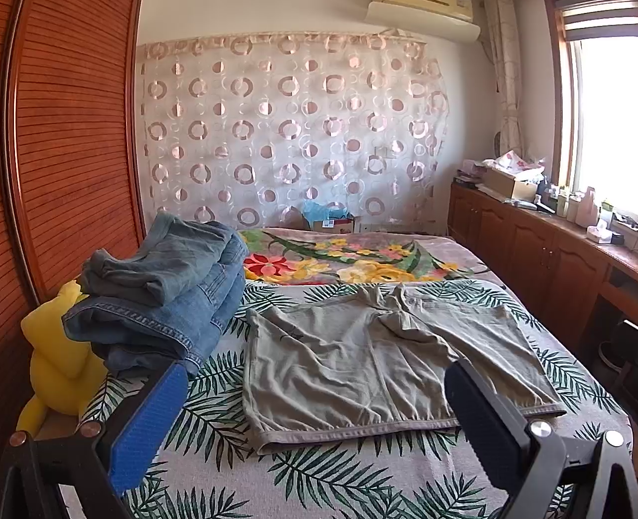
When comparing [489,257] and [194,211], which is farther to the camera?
[194,211]

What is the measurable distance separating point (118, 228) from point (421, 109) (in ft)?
6.74

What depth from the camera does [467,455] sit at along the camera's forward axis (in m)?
0.23

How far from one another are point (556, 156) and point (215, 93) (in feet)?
7.62

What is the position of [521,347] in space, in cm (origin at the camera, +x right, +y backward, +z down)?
(30.1, -37.1, 12.4)

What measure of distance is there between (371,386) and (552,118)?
2.17 m

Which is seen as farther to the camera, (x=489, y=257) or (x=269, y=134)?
(x=269, y=134)

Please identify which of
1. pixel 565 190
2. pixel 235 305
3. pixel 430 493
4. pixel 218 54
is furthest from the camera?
pixel 218 54

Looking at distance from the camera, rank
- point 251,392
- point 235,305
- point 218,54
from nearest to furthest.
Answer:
point 251,392, point 235,305, point 218,54

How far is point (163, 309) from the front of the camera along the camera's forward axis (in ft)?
1.01

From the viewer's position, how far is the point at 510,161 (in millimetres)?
1758

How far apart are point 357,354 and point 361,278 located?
816 millimetres

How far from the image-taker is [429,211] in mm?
2270

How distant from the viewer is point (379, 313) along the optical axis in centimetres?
45.8

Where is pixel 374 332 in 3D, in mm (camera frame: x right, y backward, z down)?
(78, -416, 100)

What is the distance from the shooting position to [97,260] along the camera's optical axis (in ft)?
1.03

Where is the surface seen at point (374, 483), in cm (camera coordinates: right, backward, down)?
(4.9, -21.2, 19.2)

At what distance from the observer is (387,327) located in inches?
16.46

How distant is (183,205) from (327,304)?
6.339 feet

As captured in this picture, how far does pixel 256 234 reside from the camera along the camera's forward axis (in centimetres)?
146.1

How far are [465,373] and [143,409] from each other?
0.10m

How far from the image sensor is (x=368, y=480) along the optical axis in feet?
0.71
